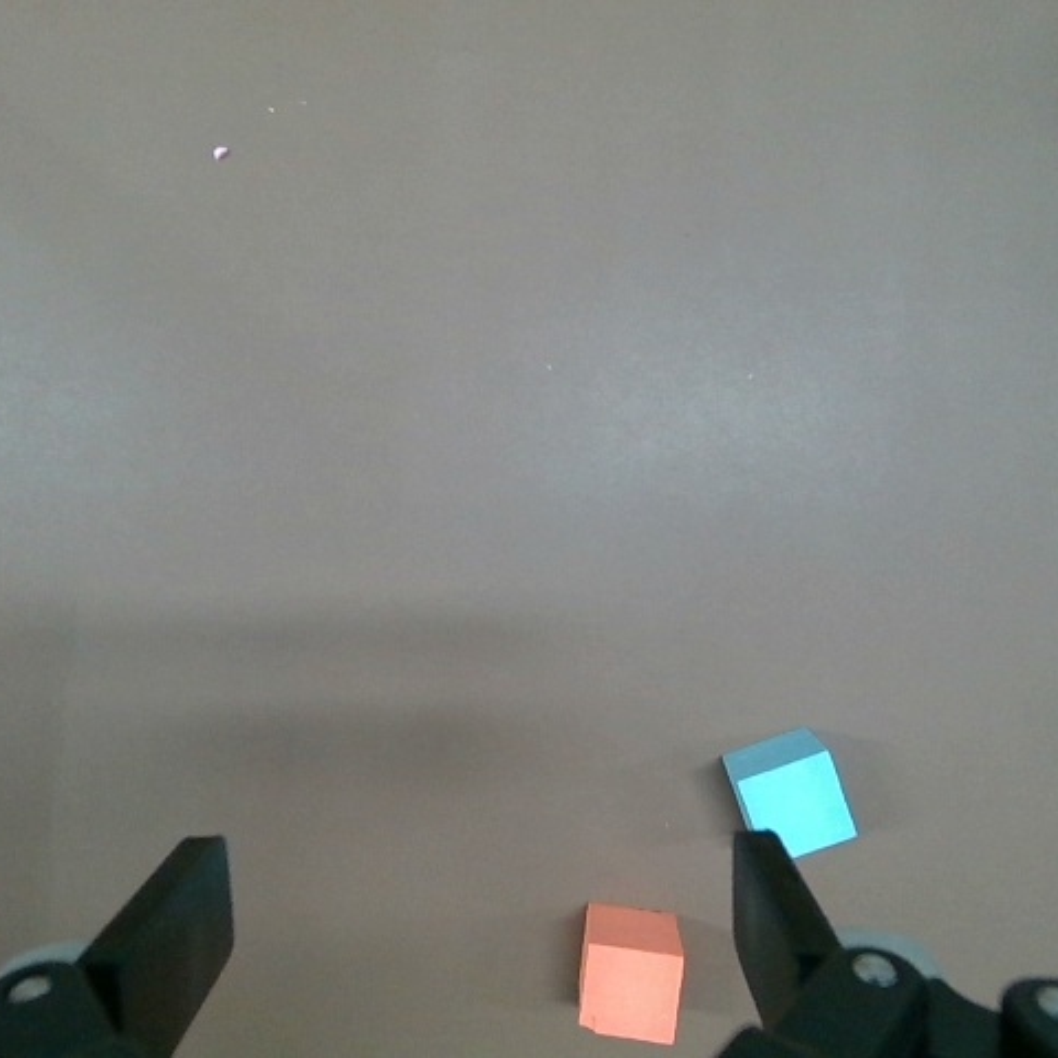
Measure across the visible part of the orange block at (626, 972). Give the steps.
Actual span ≈ 6.4 cm
Edges: (582, 968), (681, 979)
Span in pixels = √((681 - 582)² + (979 - 968)²) = 100 px
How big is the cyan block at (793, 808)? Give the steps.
Actual span ≈ 7.6 cm
Edges: (770, 738), (808, 851)
Span in pixels = √((808 - 770)² + (851 - 738)²) = 119 px
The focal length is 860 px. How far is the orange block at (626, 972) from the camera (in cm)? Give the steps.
Depth = focal length × actual span / span in pixels = 860 × 6.4 / 100 = 55.0 cm
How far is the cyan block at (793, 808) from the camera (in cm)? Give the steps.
Depth = focal length × actual span / span in pixels = 860 × 7.6 / 119 = 54.9 cm
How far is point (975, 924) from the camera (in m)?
0.591
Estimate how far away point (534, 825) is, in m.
0.599
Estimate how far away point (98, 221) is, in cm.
59.1
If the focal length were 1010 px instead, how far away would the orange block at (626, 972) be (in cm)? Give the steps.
Depth = focal length × actual span / span in pixels = 1010 × 6.4 / 100 = 64.6 cm
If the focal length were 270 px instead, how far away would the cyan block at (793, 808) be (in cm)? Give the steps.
Depth = focal length × actual span / span in pixels = 270 × 7.6 / 119 = 17.2 cm
